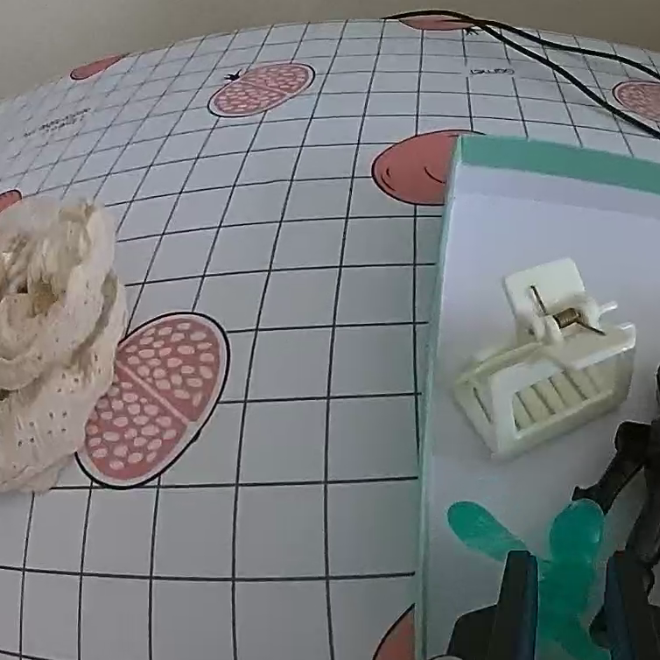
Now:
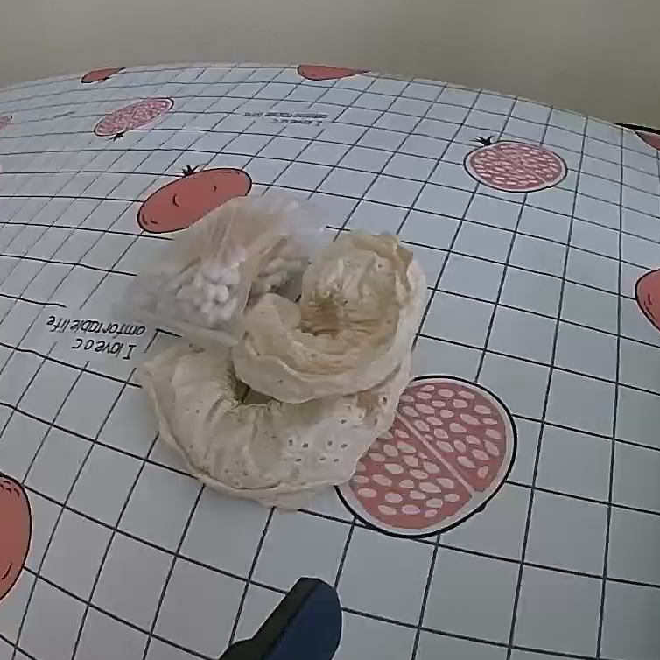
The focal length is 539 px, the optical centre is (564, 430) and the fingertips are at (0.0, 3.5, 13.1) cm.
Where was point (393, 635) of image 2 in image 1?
[129, 591]
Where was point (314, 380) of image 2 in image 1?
[18, 361]
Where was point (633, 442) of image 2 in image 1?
[356, 323]
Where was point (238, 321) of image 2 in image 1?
out of view
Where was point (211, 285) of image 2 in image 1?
out of view
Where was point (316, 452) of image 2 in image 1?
[42, 427]
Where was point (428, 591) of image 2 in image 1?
[154, 537]
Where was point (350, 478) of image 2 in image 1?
[84, 443]
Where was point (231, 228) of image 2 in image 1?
out of view
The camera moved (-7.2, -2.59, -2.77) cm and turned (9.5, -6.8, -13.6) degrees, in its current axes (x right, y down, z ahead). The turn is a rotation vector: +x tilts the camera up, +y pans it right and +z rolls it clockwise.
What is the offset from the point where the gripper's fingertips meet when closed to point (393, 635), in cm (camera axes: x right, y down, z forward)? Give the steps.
Same point in image 1: (129, 591)
Lens distortion: too large to triangulate
Estimated depth ≈ 15.2 cm
Right of the camera ≈ -5.3 cm
Down from the camera ≈ 6.3 cm
Offset = (right, down, depth) − fingertips = (-5.3, 6.3, 15.2) − (0.0, 3.5, 13.1) = (-5.3, 2.8, 2.1) cm
Would closing now pinch that exact spot? no
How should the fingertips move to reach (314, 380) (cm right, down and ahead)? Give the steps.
Same point in image 1: (18, 361)
Lens distortion: too large to triangulate
Estimated depth ≈ 15.0 cm
Right of the camera ≈ -7.5 cm
Down from the camera ≈ -1.5 cm
Offset = (right, down, depth) − fingertips = (-7.5, -1.5, 15.0) − (0.0, 3.5, 13.1) = (-7.5, -5.0, 1.9) cm
Would closing now pinch that exact spot? no
